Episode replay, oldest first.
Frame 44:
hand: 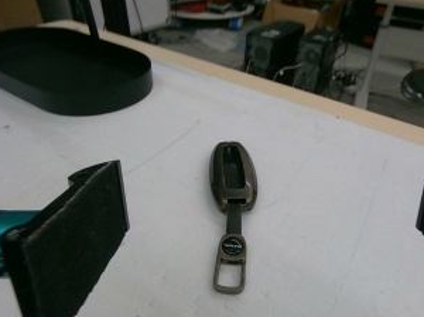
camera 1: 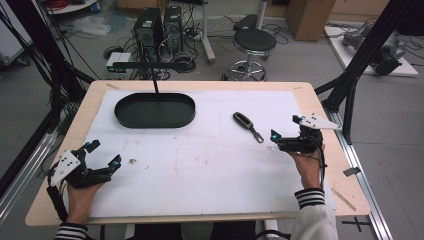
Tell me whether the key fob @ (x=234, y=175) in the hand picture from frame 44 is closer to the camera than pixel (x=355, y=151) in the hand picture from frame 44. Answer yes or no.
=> Yes.
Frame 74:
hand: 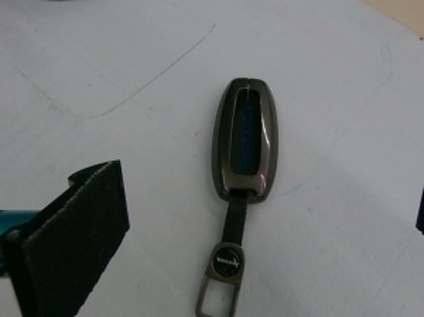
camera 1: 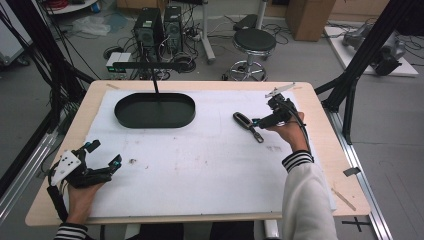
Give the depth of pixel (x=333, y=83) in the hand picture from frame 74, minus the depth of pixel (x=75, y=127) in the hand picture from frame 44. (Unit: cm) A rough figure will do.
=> -13 cm.
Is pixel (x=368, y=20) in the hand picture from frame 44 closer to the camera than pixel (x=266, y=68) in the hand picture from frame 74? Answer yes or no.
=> No.
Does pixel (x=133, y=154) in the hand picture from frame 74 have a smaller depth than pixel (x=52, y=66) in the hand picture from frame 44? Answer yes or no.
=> Yes.
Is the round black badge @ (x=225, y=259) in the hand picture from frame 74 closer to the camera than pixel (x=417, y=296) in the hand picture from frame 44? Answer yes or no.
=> Yes.
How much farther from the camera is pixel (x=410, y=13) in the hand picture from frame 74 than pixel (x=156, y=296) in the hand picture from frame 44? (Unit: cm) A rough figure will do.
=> 7 cm.
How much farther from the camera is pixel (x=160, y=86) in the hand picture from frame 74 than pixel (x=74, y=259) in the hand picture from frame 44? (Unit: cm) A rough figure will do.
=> 16 cm.
